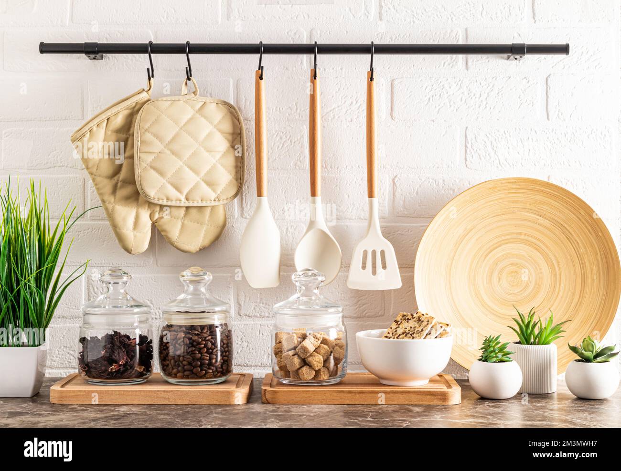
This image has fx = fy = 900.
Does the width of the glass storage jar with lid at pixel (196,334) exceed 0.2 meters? Nope.
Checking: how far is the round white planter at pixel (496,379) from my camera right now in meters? 1.27
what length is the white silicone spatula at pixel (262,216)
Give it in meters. 0.34
